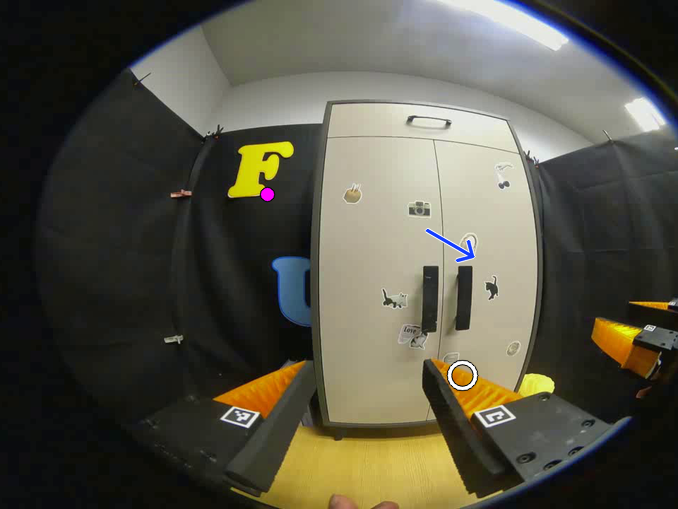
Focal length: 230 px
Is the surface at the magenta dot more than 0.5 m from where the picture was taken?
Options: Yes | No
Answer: Yes
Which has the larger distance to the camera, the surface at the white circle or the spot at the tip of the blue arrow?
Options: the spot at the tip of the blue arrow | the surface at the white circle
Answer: the spot at the tip of the blue arrow
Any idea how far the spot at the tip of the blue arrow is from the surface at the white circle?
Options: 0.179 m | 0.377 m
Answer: 0.377 m
